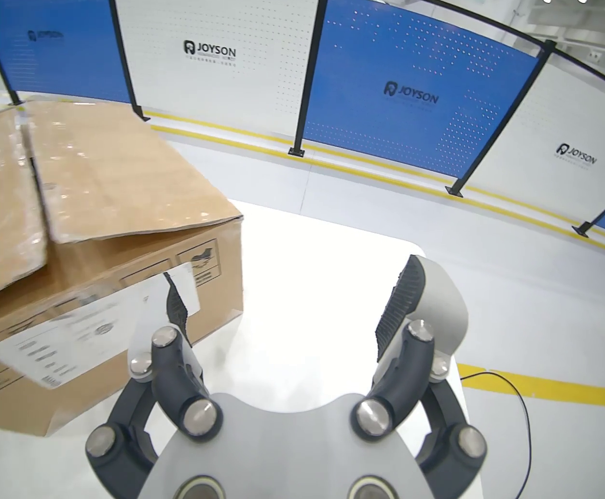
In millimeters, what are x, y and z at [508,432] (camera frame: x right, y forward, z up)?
(763, 803, -675)

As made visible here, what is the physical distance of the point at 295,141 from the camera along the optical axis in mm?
2017

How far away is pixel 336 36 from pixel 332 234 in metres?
1.753

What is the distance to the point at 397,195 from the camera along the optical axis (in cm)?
185.8

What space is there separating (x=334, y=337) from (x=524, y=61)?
2.246m

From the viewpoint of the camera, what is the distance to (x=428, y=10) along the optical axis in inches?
52.71

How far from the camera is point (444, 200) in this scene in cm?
196.7

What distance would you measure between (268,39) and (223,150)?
84.0cm

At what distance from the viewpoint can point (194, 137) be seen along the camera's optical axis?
1.889 m

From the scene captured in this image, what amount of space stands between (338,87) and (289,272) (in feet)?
6.034

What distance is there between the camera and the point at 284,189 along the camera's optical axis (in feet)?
5.300

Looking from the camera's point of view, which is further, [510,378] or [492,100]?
[492,100]

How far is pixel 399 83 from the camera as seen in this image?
64.39 inches

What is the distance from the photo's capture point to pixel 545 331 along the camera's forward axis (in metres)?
1.203

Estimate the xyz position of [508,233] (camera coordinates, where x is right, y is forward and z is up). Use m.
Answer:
(1.628, 1.810, 0.114)

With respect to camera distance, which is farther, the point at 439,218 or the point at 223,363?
the point at 439,218

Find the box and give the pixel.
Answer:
[117,185]

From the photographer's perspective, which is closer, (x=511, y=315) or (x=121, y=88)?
(x=511, y=315)
